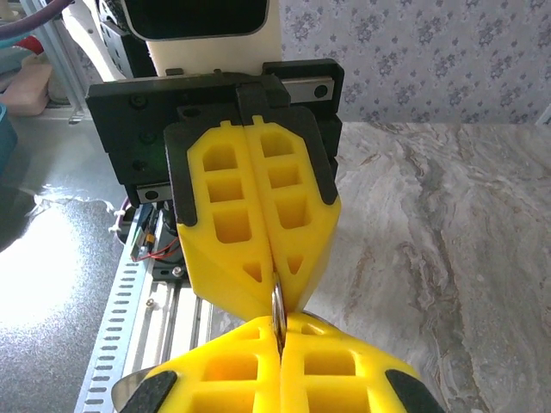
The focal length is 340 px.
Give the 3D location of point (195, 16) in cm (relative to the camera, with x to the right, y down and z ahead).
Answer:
(-2.7, -6.3, 11.0)

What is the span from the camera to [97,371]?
0.365 meters

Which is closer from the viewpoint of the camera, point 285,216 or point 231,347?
point 231,347

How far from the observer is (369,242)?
1.610ft

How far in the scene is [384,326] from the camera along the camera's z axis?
410 millimetres

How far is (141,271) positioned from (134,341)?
3.62 inches

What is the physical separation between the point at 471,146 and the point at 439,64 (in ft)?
0.575

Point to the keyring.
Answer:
(276,306)

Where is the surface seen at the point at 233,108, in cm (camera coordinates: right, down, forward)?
(-1.5, -3.5, 12.1)

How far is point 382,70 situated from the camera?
663 mm

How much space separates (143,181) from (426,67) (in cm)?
68.1

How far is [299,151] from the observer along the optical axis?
0.111 meters

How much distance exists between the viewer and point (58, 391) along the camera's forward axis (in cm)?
35.1

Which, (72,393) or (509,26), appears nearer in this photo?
(72,393)

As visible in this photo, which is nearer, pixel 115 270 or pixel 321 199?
pixel 321 199

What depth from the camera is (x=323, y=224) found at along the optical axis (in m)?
0.101

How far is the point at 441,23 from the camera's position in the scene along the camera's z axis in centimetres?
60.1

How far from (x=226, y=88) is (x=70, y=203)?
19.36 inches
